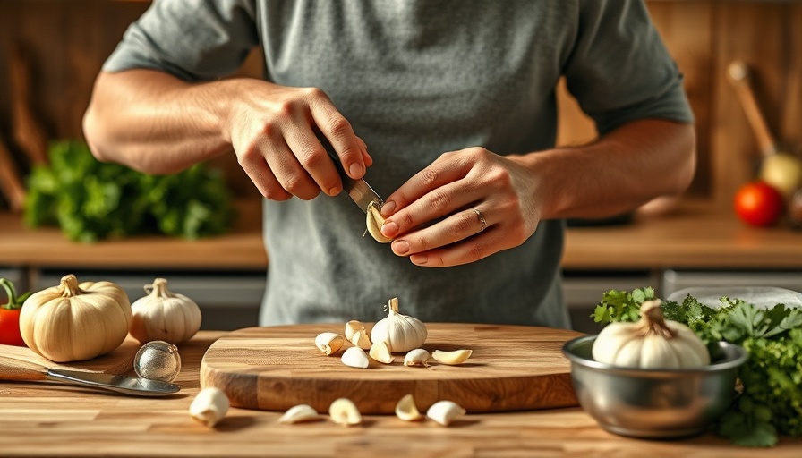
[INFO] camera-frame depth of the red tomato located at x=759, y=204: 2.23 metres
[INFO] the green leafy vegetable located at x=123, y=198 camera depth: 2.14 metres
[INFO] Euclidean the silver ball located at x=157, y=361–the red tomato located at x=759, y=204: 1.30 metres
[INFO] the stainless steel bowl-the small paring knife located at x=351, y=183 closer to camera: the stainless steel bowl
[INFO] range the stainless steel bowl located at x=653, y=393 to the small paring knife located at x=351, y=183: 0.35 metres
